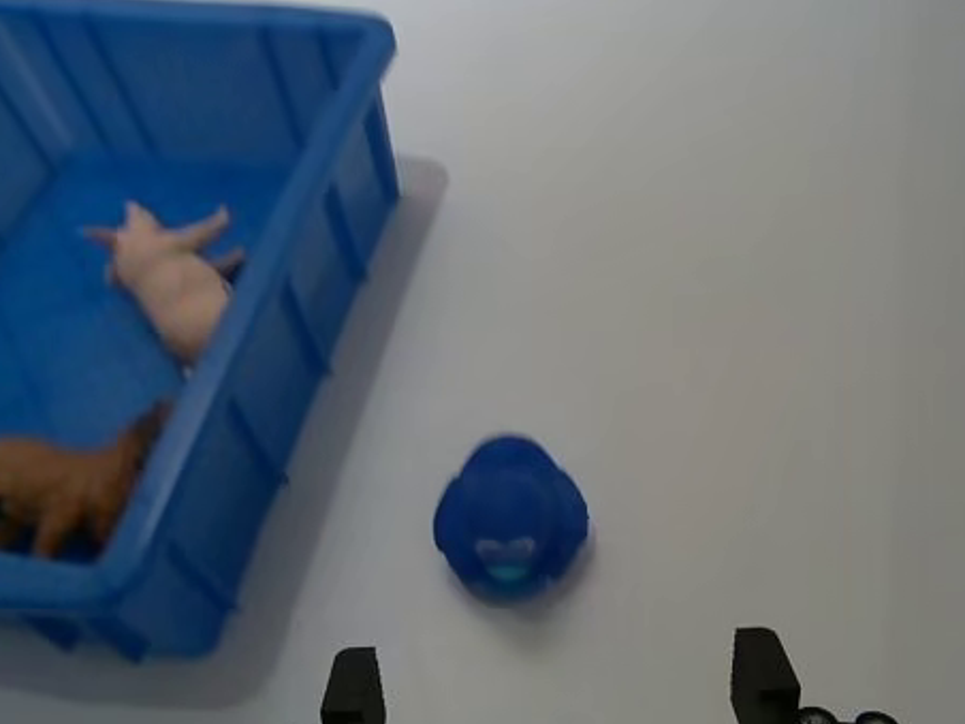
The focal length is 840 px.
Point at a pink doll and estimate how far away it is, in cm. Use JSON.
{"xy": [176, 282], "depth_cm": 29.6}
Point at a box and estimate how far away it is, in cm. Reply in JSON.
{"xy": [176, 20], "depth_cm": 32.0}
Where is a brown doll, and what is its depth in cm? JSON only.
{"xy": [48, 483], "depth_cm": 25.1}
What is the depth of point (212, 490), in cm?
24.0
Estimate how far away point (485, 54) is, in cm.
41.8
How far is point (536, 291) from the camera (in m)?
0.330
